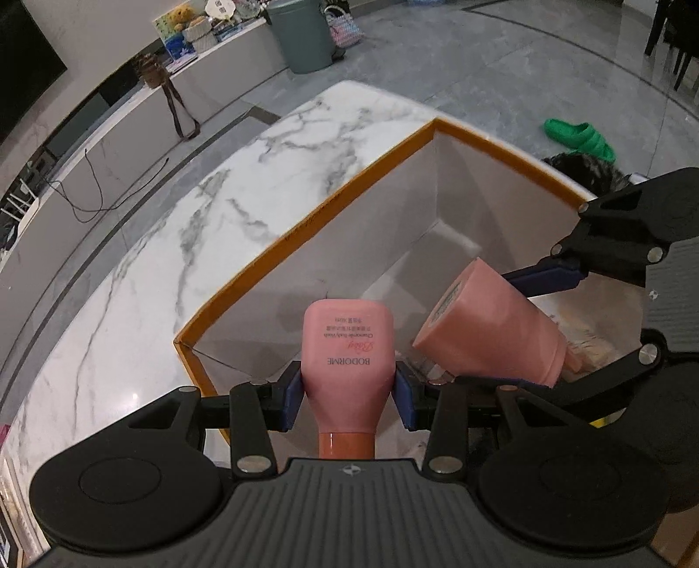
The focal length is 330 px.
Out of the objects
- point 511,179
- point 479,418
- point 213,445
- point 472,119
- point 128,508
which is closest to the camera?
point 128,508

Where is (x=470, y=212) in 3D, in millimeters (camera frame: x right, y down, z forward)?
(94, -63, 242)

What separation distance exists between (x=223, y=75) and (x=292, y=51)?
0.35 metres

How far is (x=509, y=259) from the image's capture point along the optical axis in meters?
0.25

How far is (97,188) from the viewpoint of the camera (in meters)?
1.11

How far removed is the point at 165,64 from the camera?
1.11 m

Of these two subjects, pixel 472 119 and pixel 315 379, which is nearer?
pixel 315 379

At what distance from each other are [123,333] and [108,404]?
9.0 centimetres

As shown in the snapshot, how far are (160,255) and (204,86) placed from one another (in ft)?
4.26

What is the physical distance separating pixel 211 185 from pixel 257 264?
0.974ft

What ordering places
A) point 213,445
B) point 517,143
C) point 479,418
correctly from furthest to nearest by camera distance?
point 517,143 → point 213,445 → point 479,418

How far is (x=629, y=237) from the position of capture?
0.10 meters

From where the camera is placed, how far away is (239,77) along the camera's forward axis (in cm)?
126.5

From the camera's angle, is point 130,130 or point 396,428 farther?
point 130,130

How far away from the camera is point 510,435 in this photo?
0.220ft

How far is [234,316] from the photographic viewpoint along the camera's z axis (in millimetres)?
182

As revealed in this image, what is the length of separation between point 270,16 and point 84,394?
1573 millimetres

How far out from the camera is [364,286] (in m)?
0.27

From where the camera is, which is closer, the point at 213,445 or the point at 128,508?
the point at 128,508

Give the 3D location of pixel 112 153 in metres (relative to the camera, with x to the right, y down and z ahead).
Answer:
(-1.069, -0.615, 1.071)

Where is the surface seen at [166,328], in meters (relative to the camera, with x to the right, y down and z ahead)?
(-0.200, 0.040, 0.312)

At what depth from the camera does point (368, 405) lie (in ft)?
0.44

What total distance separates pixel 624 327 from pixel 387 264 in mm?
196
